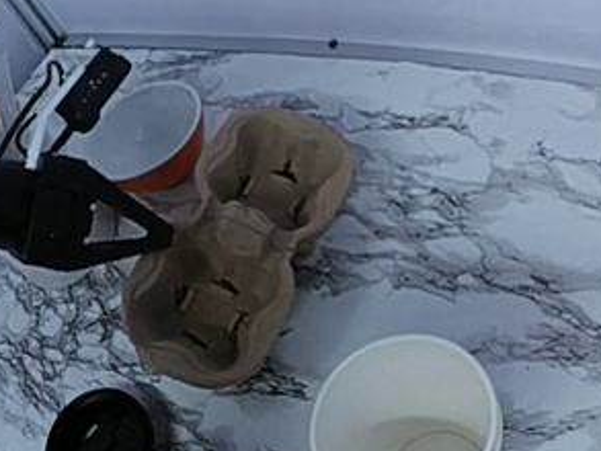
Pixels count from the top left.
Prompt: How much greater is the camera distance to point x=68, y=314 than to point x=561, y=290?
Response: 13.8 cm

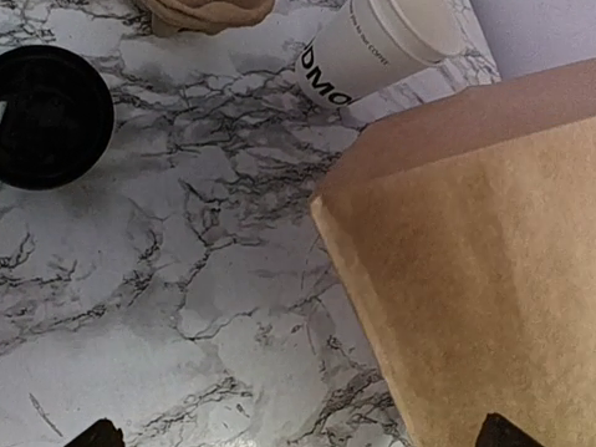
Prompt: How much greater is the camera distance to point x=502, y=69 than to point x=173, y=52?
Response: 42.9 cm

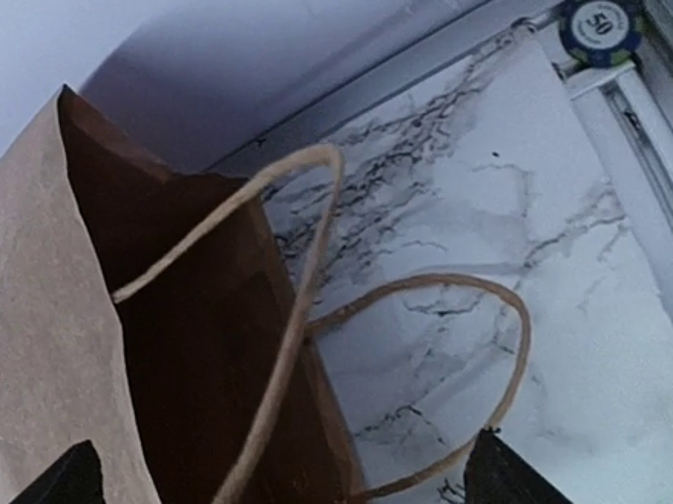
Prompt: How much greater is the camera distance to point x=212, y=123 than to point x=443, y=198?
Response: 6.1 cm

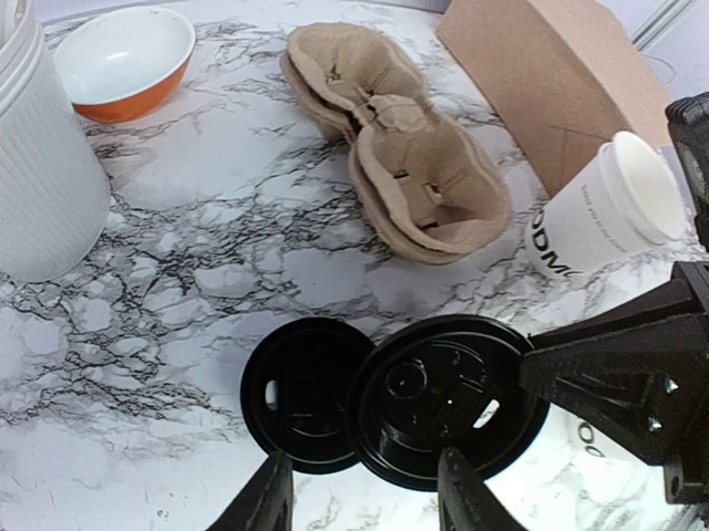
Prompt: How much greater is the camera distance to point x=403, y=127 than to point x=478, y=371?
Response: 8.5 cm

